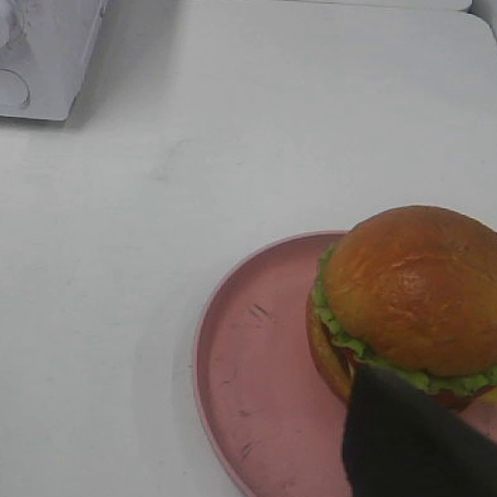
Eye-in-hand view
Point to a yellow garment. not in the image
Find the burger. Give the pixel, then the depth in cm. (421, 293), 30.1 centimetres
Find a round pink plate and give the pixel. (264, 388)
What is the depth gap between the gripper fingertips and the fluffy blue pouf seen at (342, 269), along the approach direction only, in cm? no fluffy blue pouf in this image
